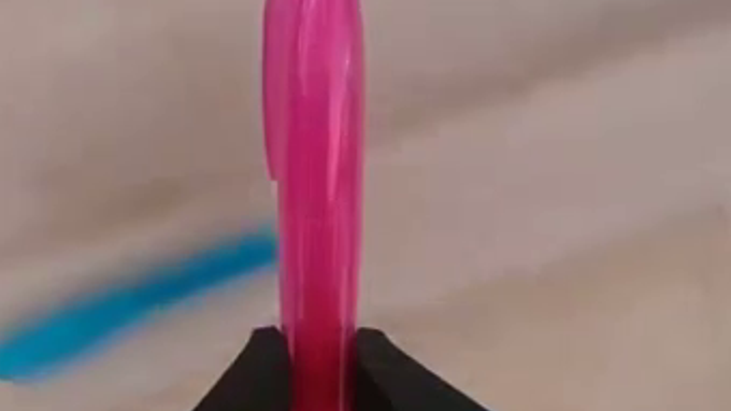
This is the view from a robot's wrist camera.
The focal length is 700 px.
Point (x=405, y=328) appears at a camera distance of 0.194 meters.
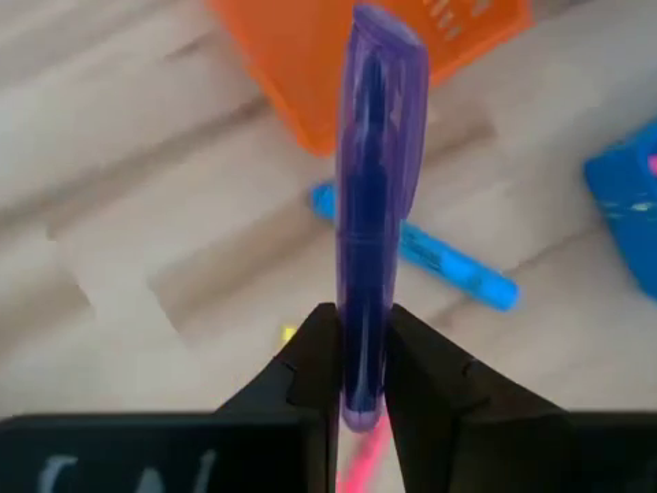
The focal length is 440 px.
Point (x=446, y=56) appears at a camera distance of 0.224 meters.
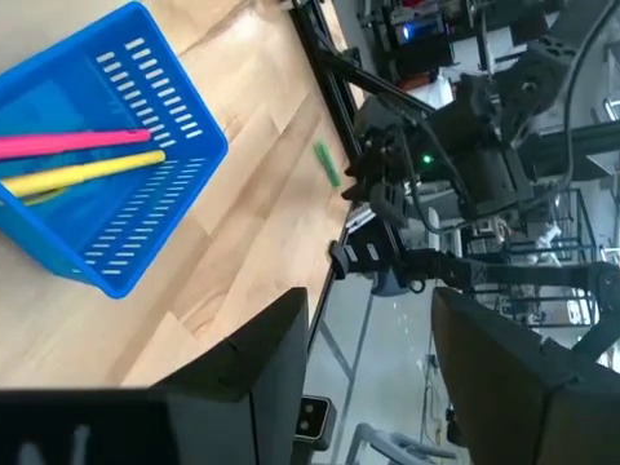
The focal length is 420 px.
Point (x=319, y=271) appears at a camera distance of 0.574 meters.
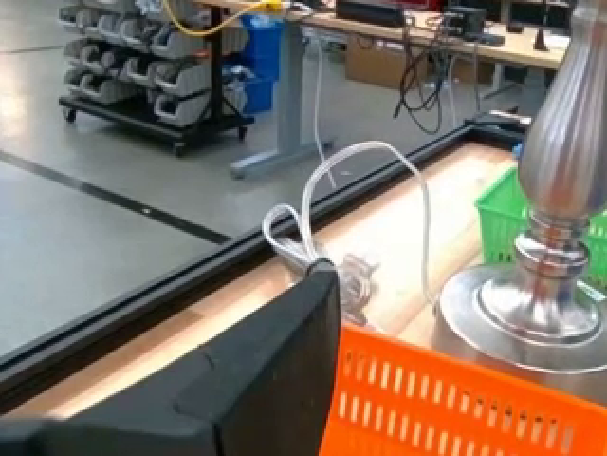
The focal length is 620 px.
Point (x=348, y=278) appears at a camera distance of 0.424 meters.
